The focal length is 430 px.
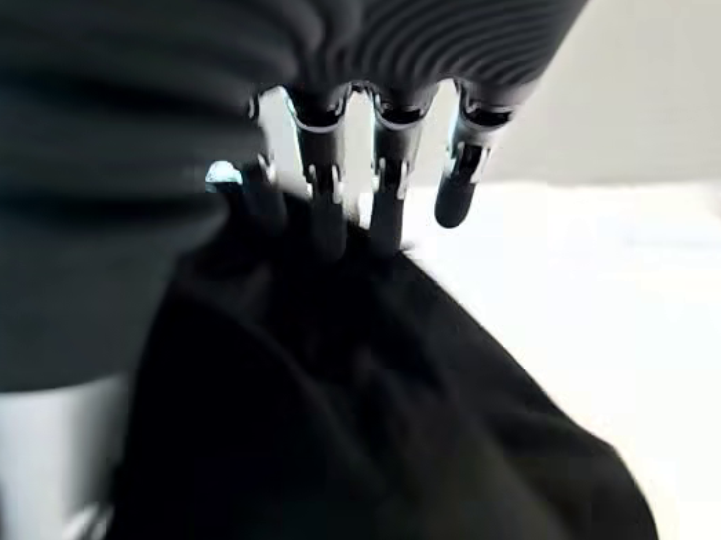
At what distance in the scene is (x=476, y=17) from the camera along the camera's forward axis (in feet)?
0.26

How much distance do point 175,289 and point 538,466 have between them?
0.535 ft

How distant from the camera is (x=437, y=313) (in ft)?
0.64

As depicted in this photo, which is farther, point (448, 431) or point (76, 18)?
point (448, 431)

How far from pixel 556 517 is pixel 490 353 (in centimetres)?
7.4

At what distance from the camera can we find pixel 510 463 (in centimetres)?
17.7

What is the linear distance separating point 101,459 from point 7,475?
0.02m

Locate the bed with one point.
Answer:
(703,343)

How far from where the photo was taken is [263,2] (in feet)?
0.18

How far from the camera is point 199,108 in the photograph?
0.06 meters

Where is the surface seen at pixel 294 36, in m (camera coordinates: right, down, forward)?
(-0.010, -0.034, 0.064)

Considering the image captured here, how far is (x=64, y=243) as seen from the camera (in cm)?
6.0

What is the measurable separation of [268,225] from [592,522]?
19.9 cm

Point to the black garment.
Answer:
(385, 452)

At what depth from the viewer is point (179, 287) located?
0.17 meters

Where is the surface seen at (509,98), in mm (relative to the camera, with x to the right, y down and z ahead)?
(36, -41, 107)

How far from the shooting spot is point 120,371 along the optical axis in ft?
0.32

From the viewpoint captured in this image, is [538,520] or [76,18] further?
[538,520]

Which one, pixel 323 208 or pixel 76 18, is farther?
pixel 323 208
